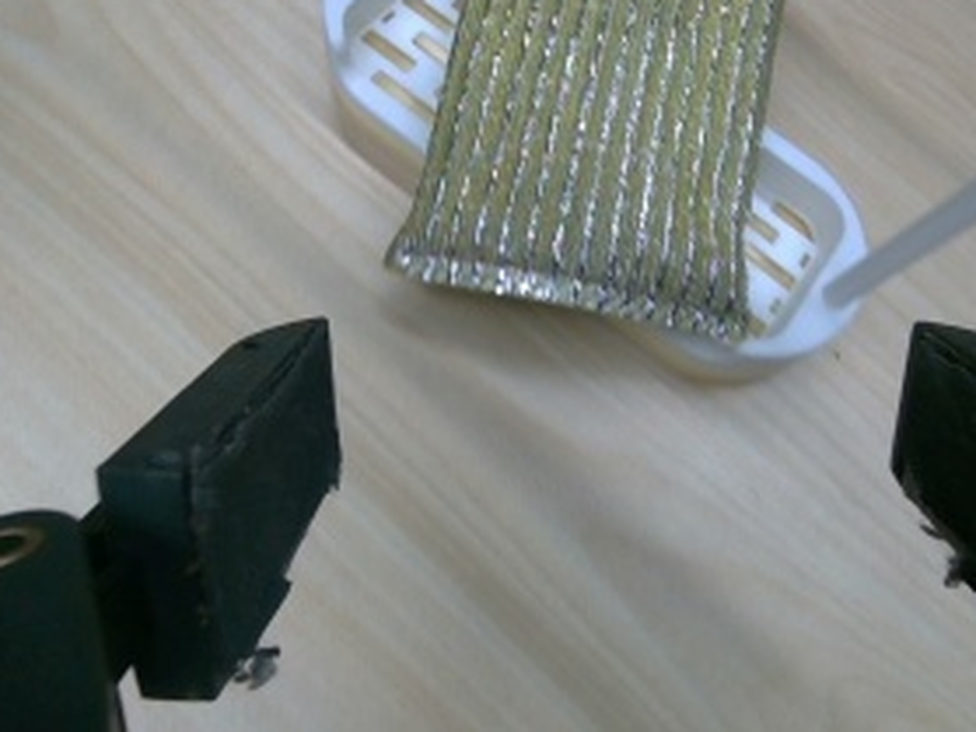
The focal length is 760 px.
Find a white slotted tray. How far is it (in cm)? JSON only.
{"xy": [795, 271], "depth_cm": 21.7}
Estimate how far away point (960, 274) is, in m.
0.241
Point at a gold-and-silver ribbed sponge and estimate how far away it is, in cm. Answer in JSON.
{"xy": [606, 106], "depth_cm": 19.5}
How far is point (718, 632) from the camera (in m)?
0.195
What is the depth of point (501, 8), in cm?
19.7
